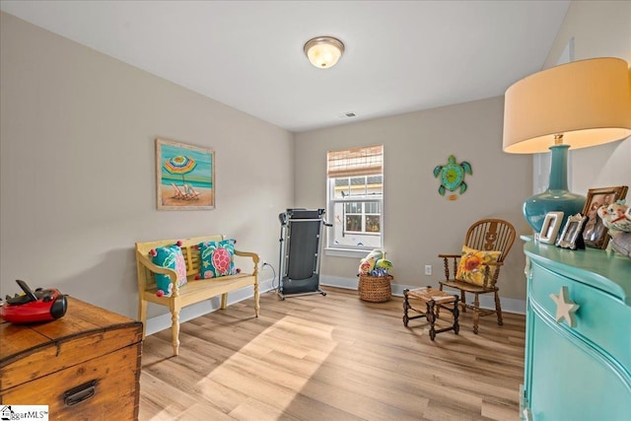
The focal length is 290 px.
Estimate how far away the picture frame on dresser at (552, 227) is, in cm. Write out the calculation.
Endpoints: (556, 211), (545, 243)
Real size ~ 14.5 cm
Size in the image = sqrt((556 - 545)**2 + (243 - 211)**2) = 34 px
Depth = focal length * real size / size in the image = 290 * 14.5 / 34 = 123.7 cm
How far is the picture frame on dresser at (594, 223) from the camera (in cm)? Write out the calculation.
Endpoints: (610, 186), (588, 246)
Real size ~ 25.2 cm
Size in the image = sqrt((610 - 588)**2 + (246 - 186)**2) = 64 px
Depth = focal length * real size / size in the image = 290 * 25.2 / 64 = 114.2 cm
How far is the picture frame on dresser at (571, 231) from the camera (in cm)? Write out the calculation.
Endpoints: (571, 215), (571, 250)
Real size ~ 13.1 cm
Size in the image = 250 - 215 = 35 px
Depth = focal length * real size / size in the image = 290 * 13.1 / 35 = 108.5 cm
